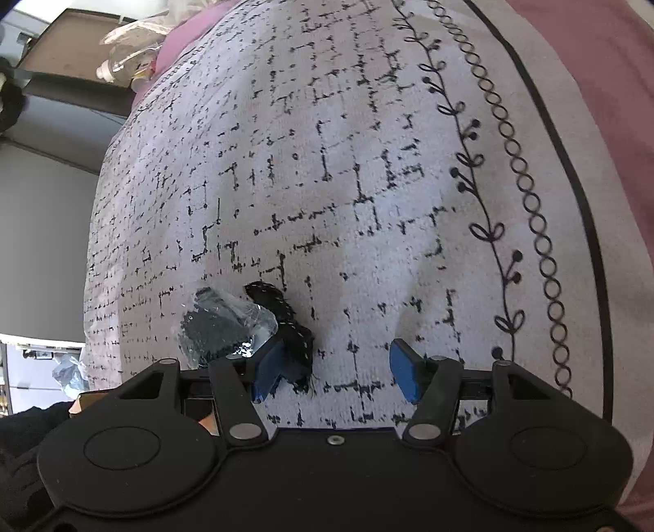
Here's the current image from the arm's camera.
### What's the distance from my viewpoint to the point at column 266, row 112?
About 22 cm.

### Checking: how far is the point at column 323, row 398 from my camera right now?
About 17 cm.

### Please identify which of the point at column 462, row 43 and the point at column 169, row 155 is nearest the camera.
The point at column 462, row 43.

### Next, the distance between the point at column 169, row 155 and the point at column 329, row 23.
About 24 cm.

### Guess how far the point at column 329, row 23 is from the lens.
About 21 cm.

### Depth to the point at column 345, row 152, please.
About 18 cm.

